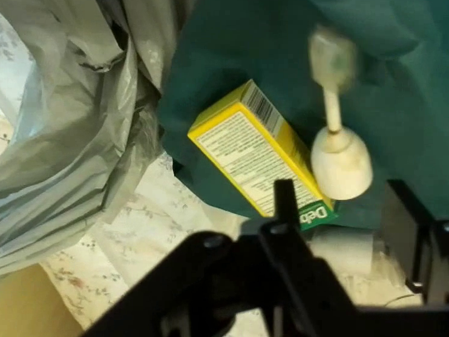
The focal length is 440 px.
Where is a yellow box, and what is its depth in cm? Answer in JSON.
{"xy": [241, 133], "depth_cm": 26.8}
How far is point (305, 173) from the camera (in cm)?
28.1
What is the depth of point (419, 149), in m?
0.238
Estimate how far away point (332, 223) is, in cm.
34.0
